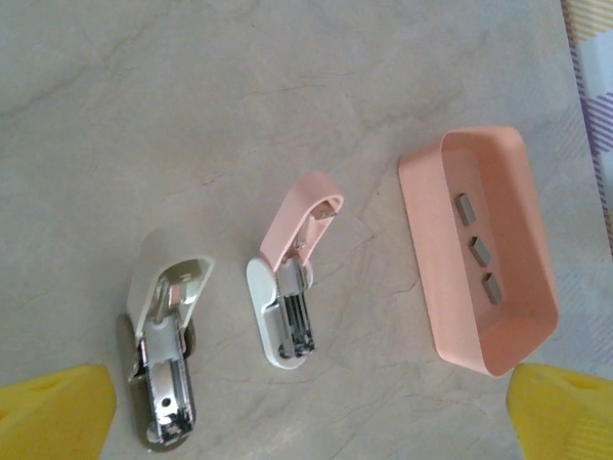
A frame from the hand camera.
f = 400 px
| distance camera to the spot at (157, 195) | 19.9 centimeters. |
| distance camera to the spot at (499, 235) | 37.7 centimeters. |
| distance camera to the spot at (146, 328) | 16.8 centimeters. |
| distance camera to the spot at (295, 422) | 23.0 centimeters. |
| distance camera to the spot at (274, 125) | 24.6 centimeters. |
